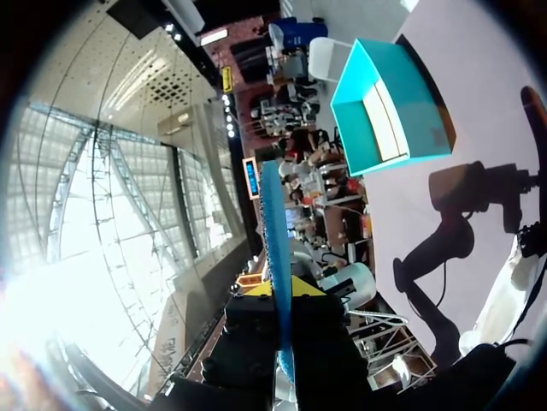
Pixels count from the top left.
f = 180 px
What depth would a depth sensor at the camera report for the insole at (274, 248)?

About 8cm

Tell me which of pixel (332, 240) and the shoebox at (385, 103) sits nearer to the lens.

The shoebox at (385, 103)

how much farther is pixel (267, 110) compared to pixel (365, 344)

About 246cm

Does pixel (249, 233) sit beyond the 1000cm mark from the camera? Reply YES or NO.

NO

